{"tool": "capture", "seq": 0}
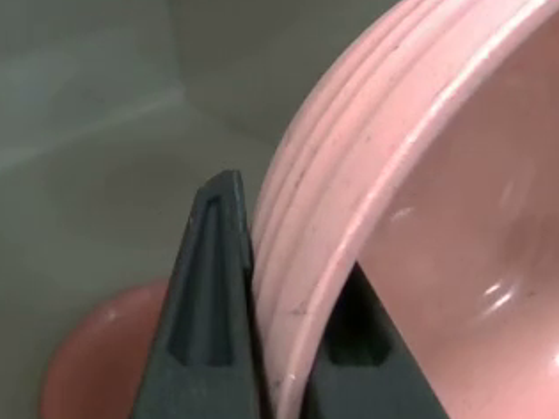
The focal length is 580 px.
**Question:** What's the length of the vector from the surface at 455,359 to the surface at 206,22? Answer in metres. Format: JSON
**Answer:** {"value_m": 0.513}

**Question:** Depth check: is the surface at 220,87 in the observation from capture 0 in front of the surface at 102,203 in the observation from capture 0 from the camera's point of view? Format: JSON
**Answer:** {"value": false}

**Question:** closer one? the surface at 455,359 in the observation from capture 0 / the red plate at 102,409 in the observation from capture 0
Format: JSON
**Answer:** {"value": "surface at 455,359 in the observation from capture 0"}

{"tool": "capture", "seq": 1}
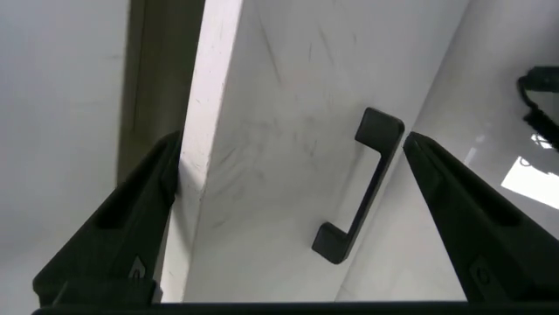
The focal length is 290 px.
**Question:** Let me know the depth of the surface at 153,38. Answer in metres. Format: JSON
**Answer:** {"value_m": 0.138}

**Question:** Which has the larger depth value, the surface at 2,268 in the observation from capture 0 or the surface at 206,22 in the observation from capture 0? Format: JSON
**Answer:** {"value": "surface at 206,22 in the observation from capture 0"}

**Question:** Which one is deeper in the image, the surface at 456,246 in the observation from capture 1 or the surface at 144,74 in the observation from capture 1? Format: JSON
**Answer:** {"value": "surface at 144,74 in the observation from capture 1"}

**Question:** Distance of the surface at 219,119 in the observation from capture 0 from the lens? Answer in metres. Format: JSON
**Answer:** {"value_m": 0.655}

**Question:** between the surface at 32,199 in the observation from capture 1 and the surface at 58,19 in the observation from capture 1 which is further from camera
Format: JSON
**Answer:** {"value": "surface at 32,199 in the observation from capture 1"}

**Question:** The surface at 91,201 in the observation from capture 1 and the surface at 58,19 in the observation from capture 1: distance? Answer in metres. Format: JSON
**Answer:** {"value_m": 0.089}

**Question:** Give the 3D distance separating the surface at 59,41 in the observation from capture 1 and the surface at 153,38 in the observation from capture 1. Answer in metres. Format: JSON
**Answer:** {"value_m": 0.038}

